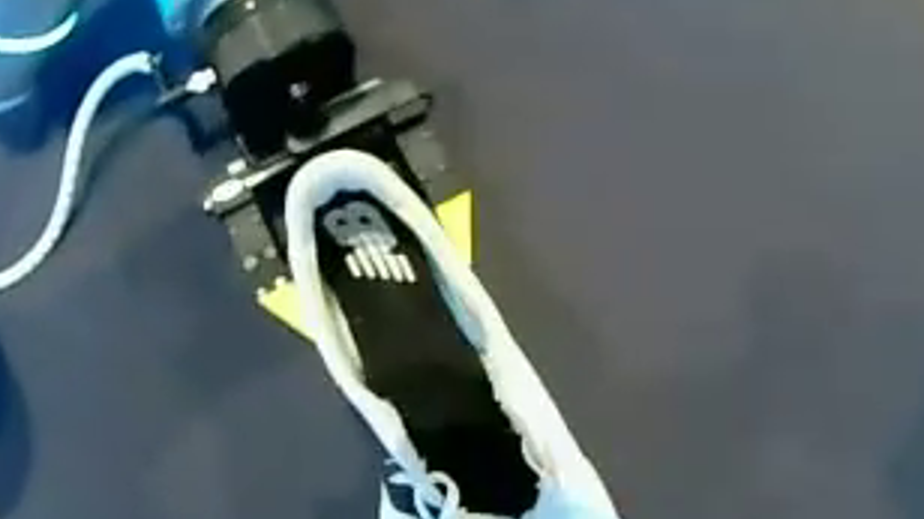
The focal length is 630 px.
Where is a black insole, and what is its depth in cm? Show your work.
Location: (421, 364)
Edges: (369, 388), (465, 339)
Apparent span = √((465 - 369)² + (388 - 339)²) = 108 px
Real span ≈ 5.4 cm
Depth = focal length × real span / apparent span = 630 × 5.4 / 108 = 31.5 cm
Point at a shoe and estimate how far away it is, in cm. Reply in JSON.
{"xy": [487, 469], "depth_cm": 29.2}
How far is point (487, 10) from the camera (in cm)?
39.6
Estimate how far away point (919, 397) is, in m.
0.369
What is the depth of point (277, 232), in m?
0.322
